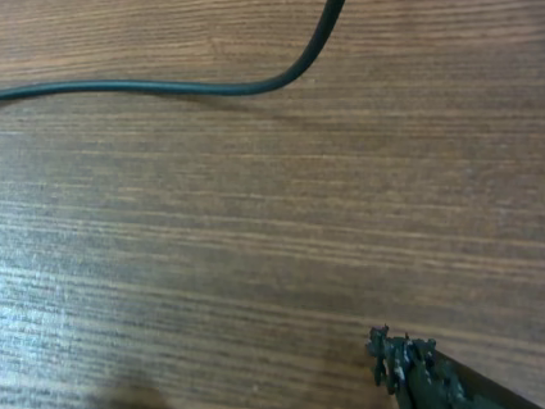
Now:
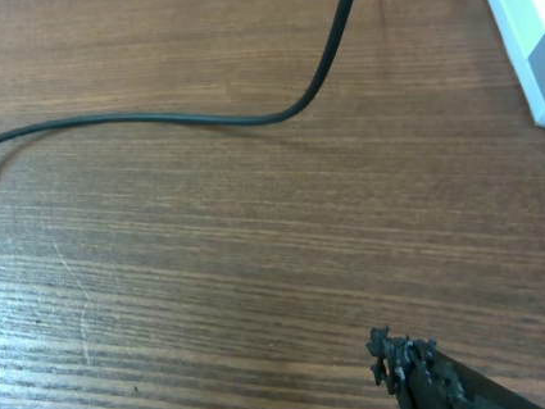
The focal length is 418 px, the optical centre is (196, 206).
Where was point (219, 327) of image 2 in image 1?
[190, 362]
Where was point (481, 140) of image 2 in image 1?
[536, 113]
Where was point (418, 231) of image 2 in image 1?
[450, 237]
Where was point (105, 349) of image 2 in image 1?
[49, 386]
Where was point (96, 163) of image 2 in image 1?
[47, 144]
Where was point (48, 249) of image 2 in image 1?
out of view
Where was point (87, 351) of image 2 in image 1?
[27, 389]
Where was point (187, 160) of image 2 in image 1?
[157, 141]
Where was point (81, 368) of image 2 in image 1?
out of view
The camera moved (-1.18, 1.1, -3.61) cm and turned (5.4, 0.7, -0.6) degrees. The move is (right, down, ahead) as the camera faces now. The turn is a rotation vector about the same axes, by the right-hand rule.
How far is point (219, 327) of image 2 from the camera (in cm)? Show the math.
Same point in image 1: (190, 362)
Lens distortion: small
With the camera's turn undone = (190, 362) rotated by (-5.4, -0.7, 0.6) degrees = (183, 409)
Parallax in y = 409 - 327 = 82 px
Pixels from centre = 409 - 206 = 203 px
Depth = (focal length · move down - pixels from centre · move ahead) / parallax = (418 · 1.1 - 203 · (-3.61)) / 82 = (459.8 - (-732.83)) / 82 = 1192.63 / 82 = 14.5 cm
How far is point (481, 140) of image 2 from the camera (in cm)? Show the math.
Same point in image 1: (536, 113)
Lens distortion: small
With the camera's turn undone = (536, 113) rotated by (-5.4, -0.7, 0.6) degrees = (523, 158)
Parallax in x = 523 - 481 = 42 px
Pixels from centre = 523 - 196 = 327 px
Depth = (focal length · move right - pixels from centre · move ahead) / parallax = (418 · (-1.18) - 327 · (-3.61)) / 42 = (-493.24 - (-1180.47)) / 42 = 687.23 / 42 = 16.4 cm
